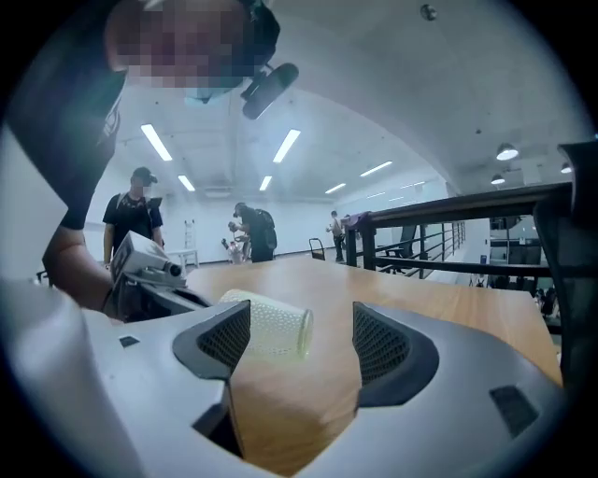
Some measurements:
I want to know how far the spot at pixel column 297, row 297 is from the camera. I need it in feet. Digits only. 1.3
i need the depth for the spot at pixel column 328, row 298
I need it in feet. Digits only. 1.3
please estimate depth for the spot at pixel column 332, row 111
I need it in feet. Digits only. 7.1
